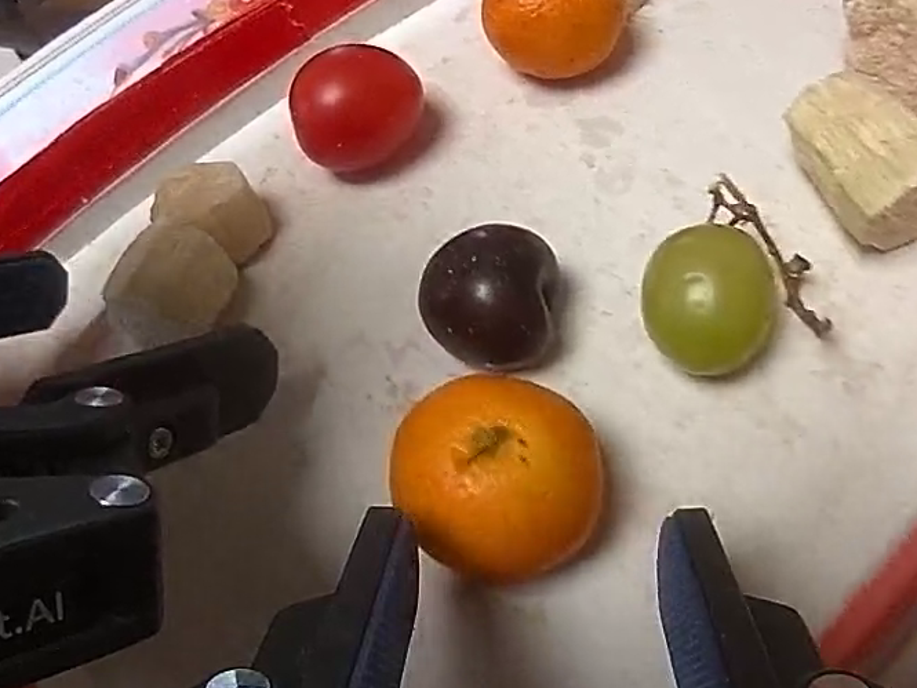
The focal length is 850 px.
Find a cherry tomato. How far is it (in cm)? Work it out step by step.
Location: (353, 102)
Endpoints: (288, 108), (422, 108)
Span in the image = 422 − 288 = 134 px
True span ≈ 3.1 cm
Depth = focal length × true span ÷ span in the image = 850 × 3.1 ÷ 134 = 19.7 cm
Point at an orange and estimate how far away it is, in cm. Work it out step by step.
Location: (491, 463)
Endpoints: (389, 467), (604, 489)
Span in the image = √((604 − 389)² + (489 − 467)²) = 216 px
True span ≈ 3.4 cm
Depth = focal length × true span ÷ span in the image = 850 × 3.4 ÷ 216 = 13.4 cm
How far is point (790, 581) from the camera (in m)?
0.135
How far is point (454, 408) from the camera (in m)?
0.130
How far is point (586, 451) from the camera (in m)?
0.130
